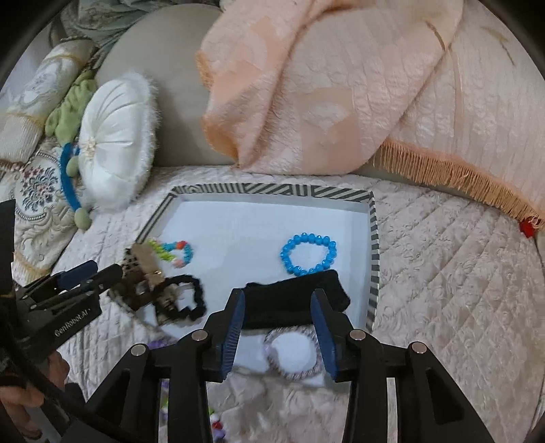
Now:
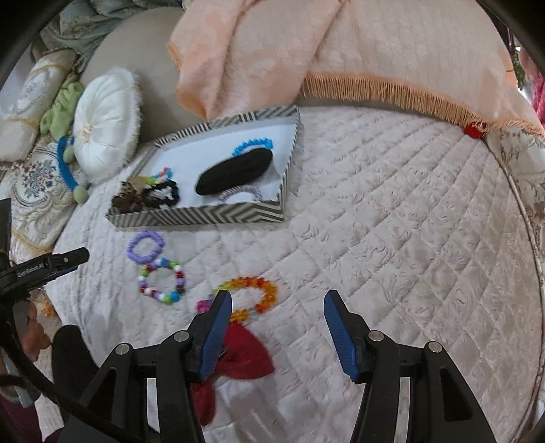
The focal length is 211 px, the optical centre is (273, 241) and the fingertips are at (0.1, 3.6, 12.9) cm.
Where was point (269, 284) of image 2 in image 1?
out of view
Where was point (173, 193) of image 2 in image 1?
[197, 298]
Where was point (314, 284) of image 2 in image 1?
out of view
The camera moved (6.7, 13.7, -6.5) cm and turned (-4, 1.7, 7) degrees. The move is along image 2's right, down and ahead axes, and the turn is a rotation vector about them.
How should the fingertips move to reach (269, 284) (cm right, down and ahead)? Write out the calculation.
Same point in image 1: out of view, so can't triangulate
Depth by eye ≈ 18.9 cm
Right of the camera = (x − centre x) × depth ÷ focal length = (269 − 273) × 18.9 ÷ 211 = -0.4 cm
Down from the camera = (y − centre y) × depth ÷ focal length = (284 − 241) × 18.9 ÷ 211 = 3.9 cm
Offset = (right, down, depth) − fingertips = (-0.4, 3.9, 18.9) − (0.1, 3.6, 12.9) = (-0.5, 0.3, 6.0) cm
Between the fingers? no
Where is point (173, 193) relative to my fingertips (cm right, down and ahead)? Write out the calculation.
Same point in image 1: (197, 298)
Lens distortion: too large to triangulate
Depth by eye ≈ 29.5 cm
Right of the camera ≈ -15.5 cm
Down from the camera ≈ -7.5 cm
Offset = (right, down, depth) − fingertips = (-15.5, -7.5, 29.5) − (0.1, 3.6, 12.9) = (-15.6, -11.1, 16.6) cm
Between the fingers? no
